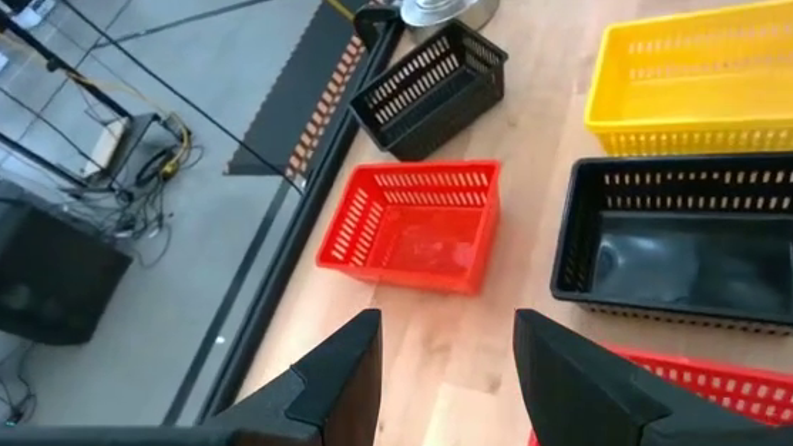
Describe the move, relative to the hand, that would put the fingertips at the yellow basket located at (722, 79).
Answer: Right 9.9 in, up 2.4 in, forward 12.2 in
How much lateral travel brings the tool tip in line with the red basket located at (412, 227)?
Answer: Left 0.2 in
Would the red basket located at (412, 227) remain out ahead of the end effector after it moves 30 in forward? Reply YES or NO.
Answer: NO
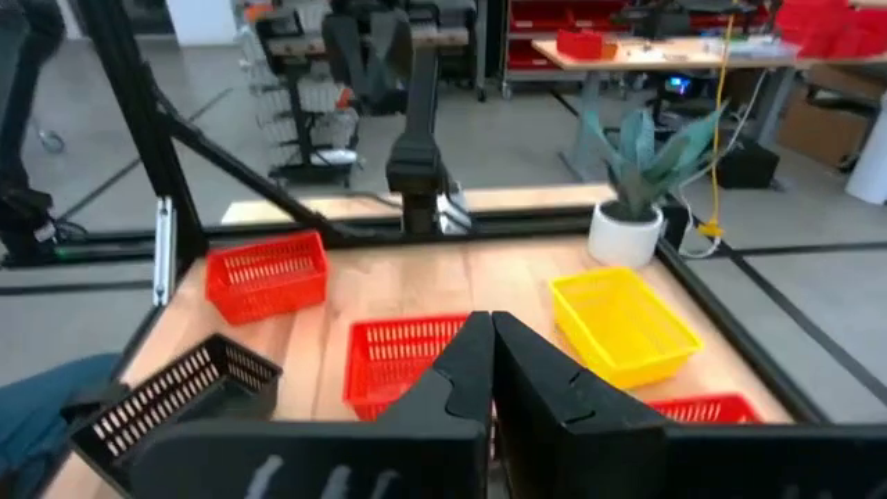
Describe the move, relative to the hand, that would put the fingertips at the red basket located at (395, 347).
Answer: Left 2.7 in, down 8.9 in, forward 13.6 in
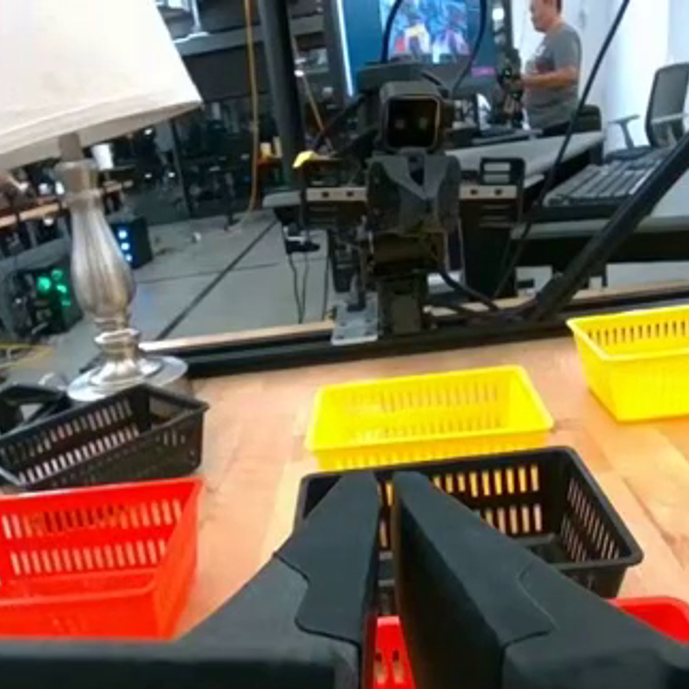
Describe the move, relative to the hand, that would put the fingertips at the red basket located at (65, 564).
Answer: Left 6.6 in, down 7.7 in, forward 10.7 in
